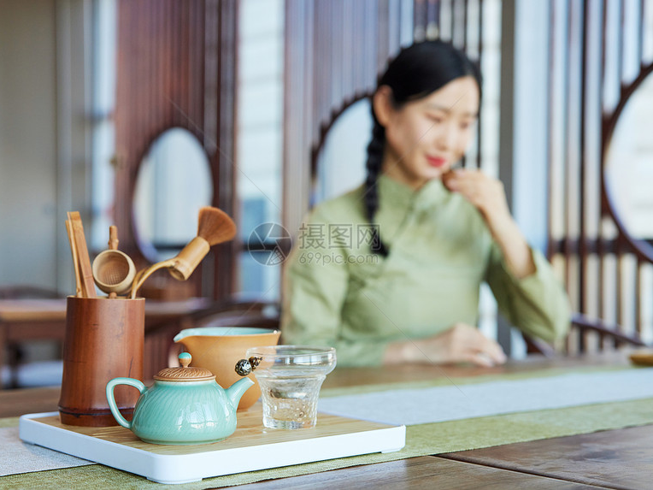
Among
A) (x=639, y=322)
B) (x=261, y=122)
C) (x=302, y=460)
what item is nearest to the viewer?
(x=302, y=460)

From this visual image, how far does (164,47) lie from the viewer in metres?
4.03

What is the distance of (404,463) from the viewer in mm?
672

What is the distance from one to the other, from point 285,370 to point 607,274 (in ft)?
6.89

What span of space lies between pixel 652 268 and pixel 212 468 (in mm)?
2173

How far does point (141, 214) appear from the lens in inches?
184

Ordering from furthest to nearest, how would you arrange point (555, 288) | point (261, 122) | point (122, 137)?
point (122, 137) > point (261, 122) > point (555, 288)

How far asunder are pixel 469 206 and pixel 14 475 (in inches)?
50.0

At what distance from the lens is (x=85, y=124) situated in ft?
18.2

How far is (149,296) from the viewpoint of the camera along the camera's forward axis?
364 centimetres

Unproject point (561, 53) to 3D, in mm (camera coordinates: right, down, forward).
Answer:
(786, -639, 2639)

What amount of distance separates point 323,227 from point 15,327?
7.20ft

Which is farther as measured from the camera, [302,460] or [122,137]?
[122,137]

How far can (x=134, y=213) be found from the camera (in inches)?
184

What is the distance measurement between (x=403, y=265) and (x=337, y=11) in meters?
1.11

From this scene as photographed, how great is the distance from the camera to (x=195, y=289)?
4247 millimetres

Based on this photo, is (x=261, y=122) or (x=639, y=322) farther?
(x=261, y=122)

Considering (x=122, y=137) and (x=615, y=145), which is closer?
(x=615, y=145)

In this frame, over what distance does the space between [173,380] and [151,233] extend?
159 inches

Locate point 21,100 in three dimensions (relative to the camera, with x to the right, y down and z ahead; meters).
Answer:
(-2.12, -1.00, 5.44)

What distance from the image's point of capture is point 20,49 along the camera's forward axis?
5433 mm

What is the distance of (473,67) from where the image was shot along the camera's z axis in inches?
64.4

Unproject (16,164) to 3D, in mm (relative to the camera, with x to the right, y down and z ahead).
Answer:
(-2148, -557, 5421)
